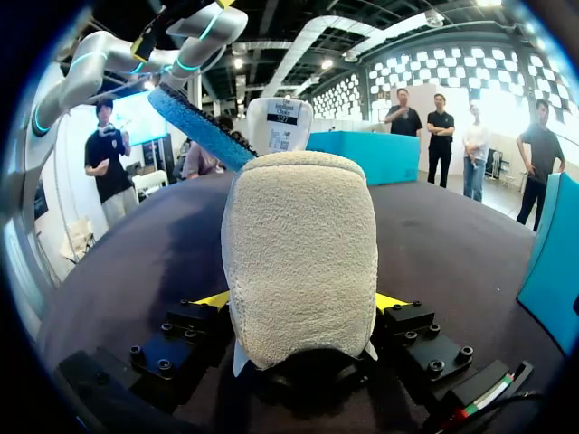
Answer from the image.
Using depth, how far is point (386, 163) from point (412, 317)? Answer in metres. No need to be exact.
0.47 metres

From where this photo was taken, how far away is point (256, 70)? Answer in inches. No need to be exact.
185 inches

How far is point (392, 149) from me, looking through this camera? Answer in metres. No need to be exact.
0.44 metres

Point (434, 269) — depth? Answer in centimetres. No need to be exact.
17 centimetres

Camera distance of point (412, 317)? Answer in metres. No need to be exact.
0.07 metres

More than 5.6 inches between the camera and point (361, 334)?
no

